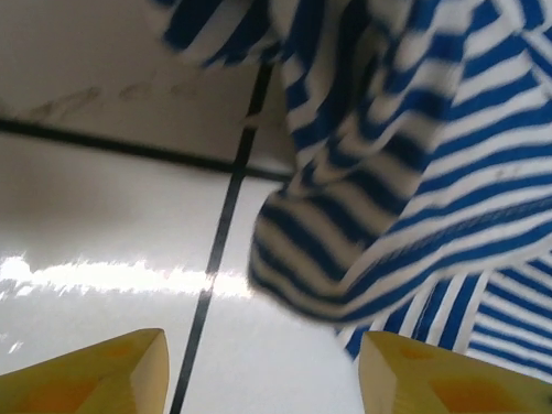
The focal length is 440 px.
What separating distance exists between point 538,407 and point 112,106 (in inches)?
4.15

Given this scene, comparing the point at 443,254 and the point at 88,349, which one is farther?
the point at 443,254

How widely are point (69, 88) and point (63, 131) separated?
0.43 inches

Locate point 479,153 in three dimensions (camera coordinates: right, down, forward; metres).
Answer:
(0.044, -0.012, 0.096)

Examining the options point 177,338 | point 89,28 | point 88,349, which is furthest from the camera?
point 177,338

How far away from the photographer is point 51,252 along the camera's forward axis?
115 mm

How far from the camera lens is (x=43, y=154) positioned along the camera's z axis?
106 millimetres

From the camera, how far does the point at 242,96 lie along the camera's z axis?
121mm

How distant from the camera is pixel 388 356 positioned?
7.9cm

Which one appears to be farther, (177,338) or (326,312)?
(177,338)

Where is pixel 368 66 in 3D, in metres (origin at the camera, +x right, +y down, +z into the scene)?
(0.015, -0.023, 0.071)

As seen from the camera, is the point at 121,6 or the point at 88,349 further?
the point at 121,6

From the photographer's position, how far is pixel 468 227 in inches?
4.23

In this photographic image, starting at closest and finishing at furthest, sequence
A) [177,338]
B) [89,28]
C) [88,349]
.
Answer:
[88,349]
[89,28]
[177,338]

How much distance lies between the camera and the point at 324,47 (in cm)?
7.1

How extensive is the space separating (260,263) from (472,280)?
118mm

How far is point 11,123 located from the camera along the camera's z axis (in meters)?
0.10

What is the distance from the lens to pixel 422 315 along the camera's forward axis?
17.7 cm

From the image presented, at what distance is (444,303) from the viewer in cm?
18.0

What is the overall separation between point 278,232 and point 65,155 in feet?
0.19

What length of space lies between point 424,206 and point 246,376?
3.69 inches

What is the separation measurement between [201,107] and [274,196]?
40 millimetres

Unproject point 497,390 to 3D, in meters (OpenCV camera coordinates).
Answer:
(0.035, 0.029, 0.071)
